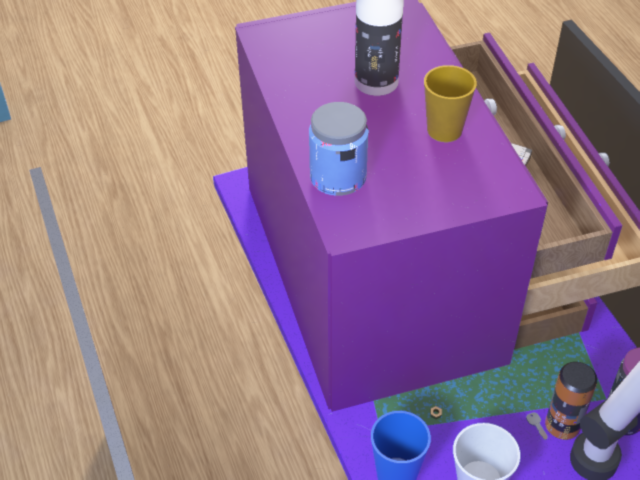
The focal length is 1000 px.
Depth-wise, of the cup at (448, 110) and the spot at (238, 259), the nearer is the cup at (448, 110).
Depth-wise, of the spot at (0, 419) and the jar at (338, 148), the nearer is the jar at (338, 148).
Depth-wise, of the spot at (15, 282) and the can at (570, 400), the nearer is the can at (570, 400).
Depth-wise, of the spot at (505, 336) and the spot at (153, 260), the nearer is the spot at (505, 336).
